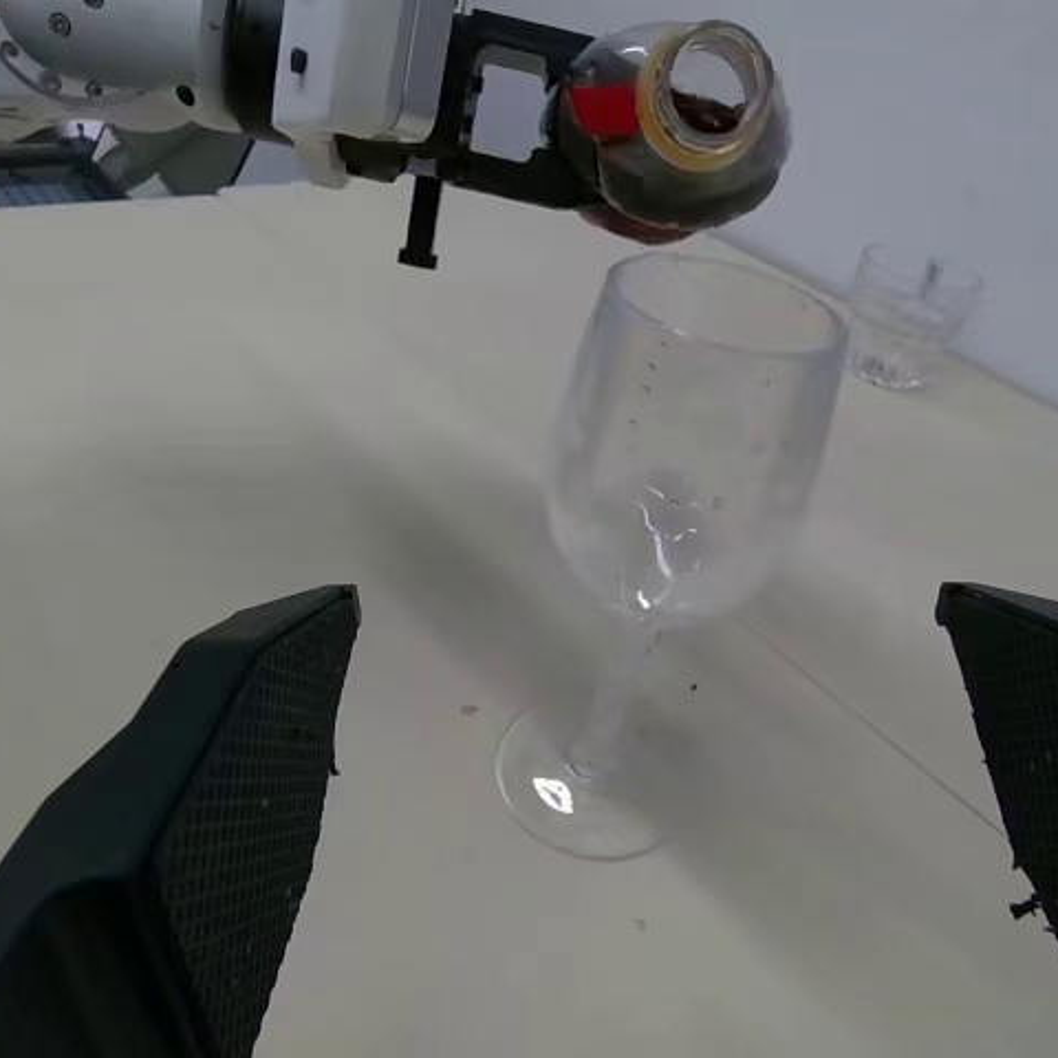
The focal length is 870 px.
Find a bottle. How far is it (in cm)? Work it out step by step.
Position in the image: (677, 155)
Edge pixels: (571, 162), (781, 89)
Apparent size = √((781 − 571)² + (162 − 89)²) = 222 px
True size ≈ 5.7 cm
Distance from the camera = focal length × true size ÷ apparent size = 870 × 5.7 ÷ 222 = 22.3 cm
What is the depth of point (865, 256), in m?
0.596
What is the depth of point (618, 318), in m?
0.190
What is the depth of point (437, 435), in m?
0.446
